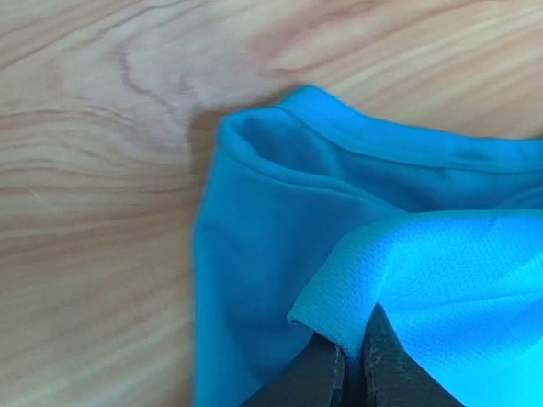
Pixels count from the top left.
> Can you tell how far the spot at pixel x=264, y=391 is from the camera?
Around 3.5 in
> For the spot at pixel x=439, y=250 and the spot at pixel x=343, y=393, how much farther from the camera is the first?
Around 3.0 in
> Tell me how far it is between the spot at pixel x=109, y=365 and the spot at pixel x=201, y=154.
Around 2.8 in
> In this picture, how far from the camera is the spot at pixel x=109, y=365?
Around 7.4 in
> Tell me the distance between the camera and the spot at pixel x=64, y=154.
Around 6.8 in
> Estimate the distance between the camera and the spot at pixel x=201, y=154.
Around 7.5 in
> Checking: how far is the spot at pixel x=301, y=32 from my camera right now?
Around 7.8 in
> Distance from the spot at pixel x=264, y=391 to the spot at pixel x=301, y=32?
Around 5.4 in
